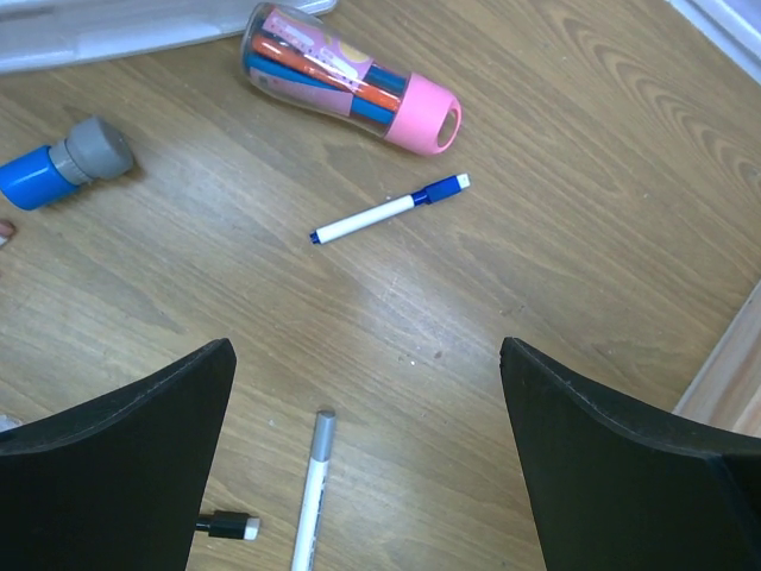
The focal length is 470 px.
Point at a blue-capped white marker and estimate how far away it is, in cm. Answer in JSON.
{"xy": [447, 187], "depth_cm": 30.8}
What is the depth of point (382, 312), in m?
0.32
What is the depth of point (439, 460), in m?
0.33
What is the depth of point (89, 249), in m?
0.28
